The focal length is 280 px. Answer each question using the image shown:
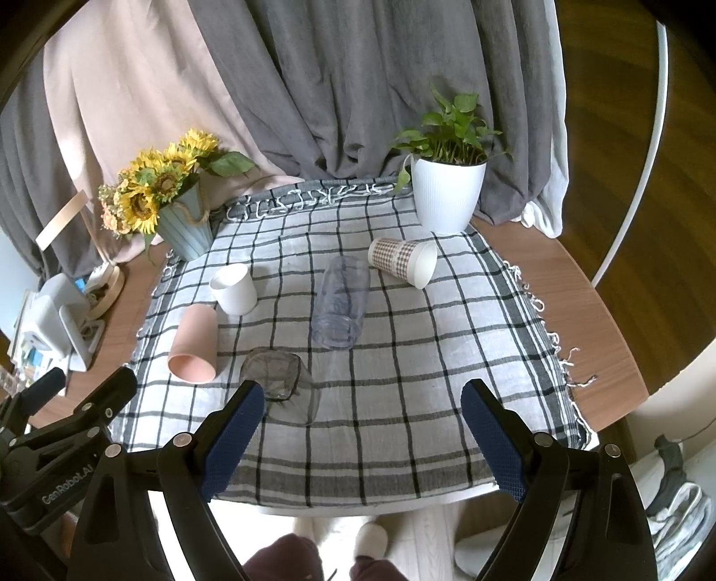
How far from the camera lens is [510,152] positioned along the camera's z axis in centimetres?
40.9

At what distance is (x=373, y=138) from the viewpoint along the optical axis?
0.491m

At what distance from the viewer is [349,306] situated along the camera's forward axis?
1.141 ft

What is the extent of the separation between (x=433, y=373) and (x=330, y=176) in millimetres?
509

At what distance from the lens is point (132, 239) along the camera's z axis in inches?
24.27

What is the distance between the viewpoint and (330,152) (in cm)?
54.8

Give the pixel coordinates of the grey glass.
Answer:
[279,389]

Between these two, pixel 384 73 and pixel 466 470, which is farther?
pixel 384 73

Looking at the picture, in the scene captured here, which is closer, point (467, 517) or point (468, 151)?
point (468, 151)

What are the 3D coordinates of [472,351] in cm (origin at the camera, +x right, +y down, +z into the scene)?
(15.1, 6.1, 35.3)

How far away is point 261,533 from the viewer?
2.332 feet

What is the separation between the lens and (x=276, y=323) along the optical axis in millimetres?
412

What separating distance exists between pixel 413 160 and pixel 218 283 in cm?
39.2

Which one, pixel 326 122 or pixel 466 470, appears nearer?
pixel 466 470

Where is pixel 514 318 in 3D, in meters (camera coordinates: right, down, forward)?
(0.233, 0.018, 0.377)

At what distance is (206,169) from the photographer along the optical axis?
0.464 m

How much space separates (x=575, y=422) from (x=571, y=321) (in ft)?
0.595

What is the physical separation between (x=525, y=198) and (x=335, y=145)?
42.6 cm
